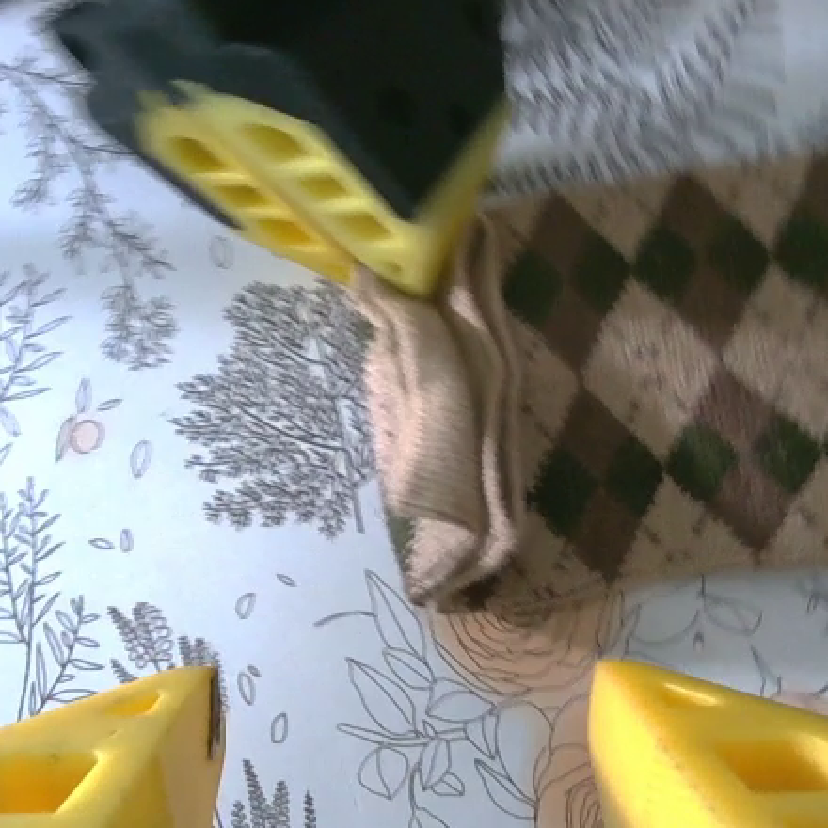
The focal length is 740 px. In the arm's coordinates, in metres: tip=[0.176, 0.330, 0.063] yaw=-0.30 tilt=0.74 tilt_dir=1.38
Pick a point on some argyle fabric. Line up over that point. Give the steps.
Argyle fabric: pixel (757, 345)
Going straight down, the gripper lands at: (430, 680)
Gap right in the picture ≈ 0.066 m
Gap up in the picture ≈ 0.061 m
Picture right, in the arm's axes = (cos(yaw), sin(yaw)) = (cos(-0.30), sin(-0.30)) = (0.955, -0.296)
Picture up, in the arm's axes = (-sin(yaw), cos(yaw)) = (0.296, 0.955)
Move = gap right · picture right + gap up · picture up = 0.066 · (0.955, -0.296) + 0.061 · (0.296, 0.955) = (0.081, 0.039) m
Goal = tip + move = (0.176, 0.330) + (0.081, 0.039) = (0.257, 0.369) m
Distance to move = √(0.081² + 0.039²) = 0.090 m
Lined up already (within 0.02 m)? 0.090 ≥ 0.02, so no
